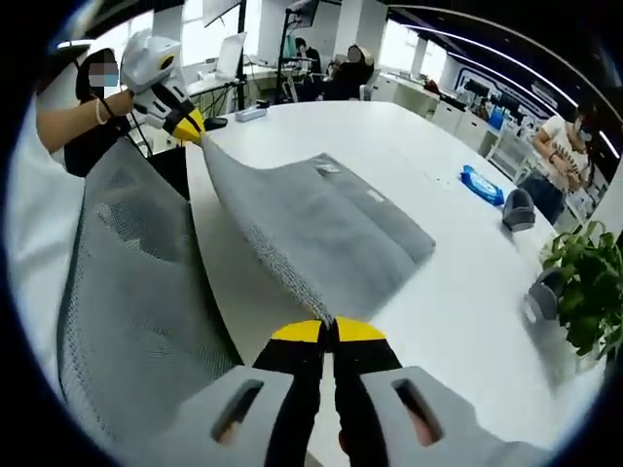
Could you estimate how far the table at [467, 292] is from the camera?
11.1 inches
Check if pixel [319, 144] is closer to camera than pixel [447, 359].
no
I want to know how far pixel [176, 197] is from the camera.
12.5 inches
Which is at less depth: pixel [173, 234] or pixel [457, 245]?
pixel [173, 234]
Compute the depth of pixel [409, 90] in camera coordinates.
104.8 inches
